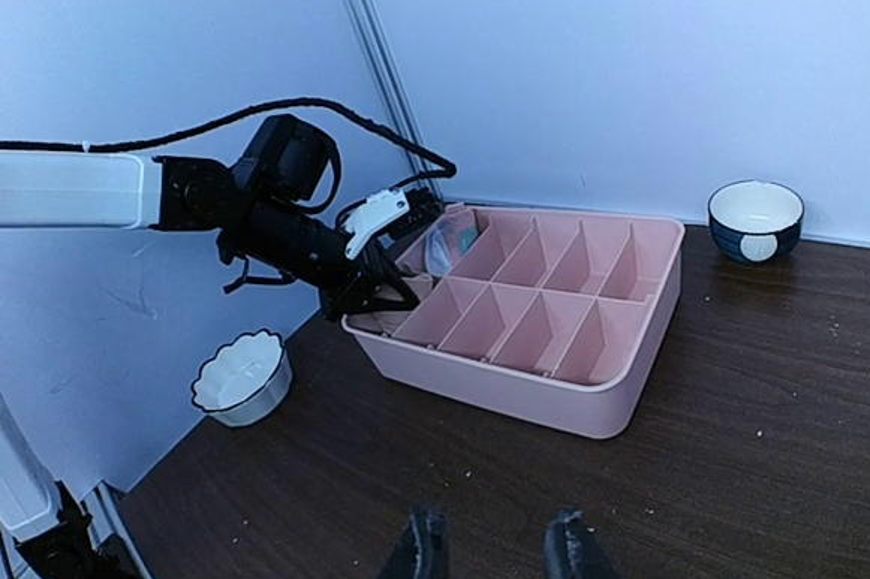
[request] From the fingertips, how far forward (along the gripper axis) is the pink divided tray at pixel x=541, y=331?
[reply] Approximately 36.6 cm.
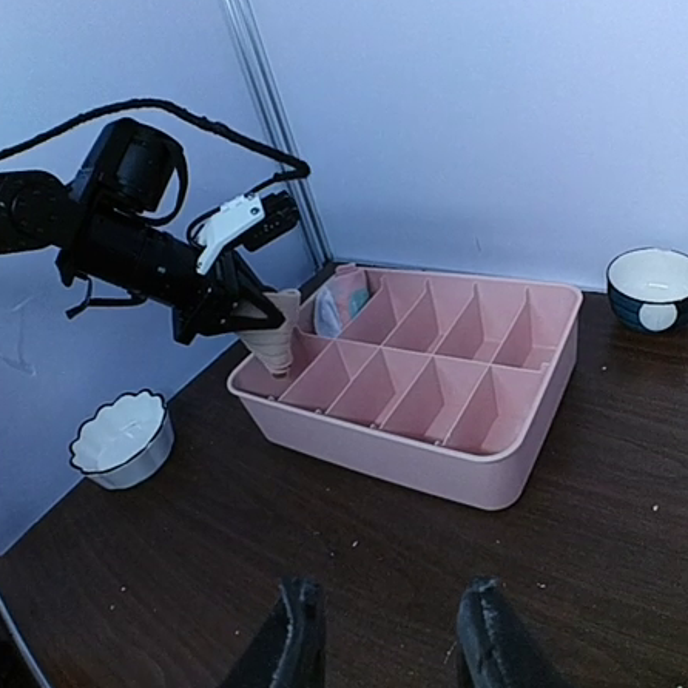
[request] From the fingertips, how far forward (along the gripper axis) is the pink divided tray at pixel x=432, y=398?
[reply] Approximately 36.5 cm.
